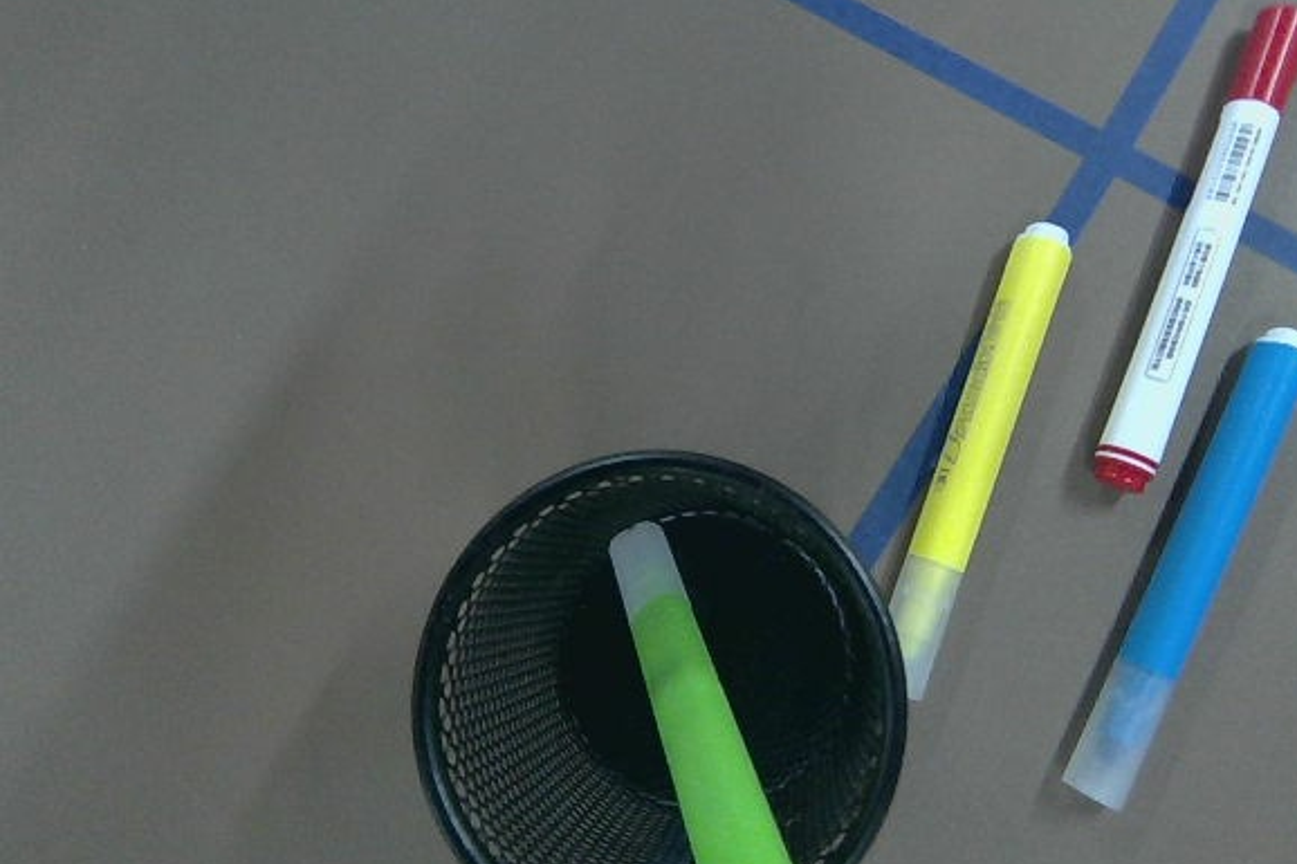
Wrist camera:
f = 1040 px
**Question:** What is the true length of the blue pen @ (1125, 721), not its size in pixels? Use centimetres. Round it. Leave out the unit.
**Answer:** 13

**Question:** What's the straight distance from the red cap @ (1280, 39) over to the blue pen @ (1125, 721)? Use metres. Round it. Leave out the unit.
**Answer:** 0.19

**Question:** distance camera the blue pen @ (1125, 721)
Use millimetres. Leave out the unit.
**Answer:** 260

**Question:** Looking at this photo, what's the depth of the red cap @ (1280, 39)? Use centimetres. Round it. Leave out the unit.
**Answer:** 29

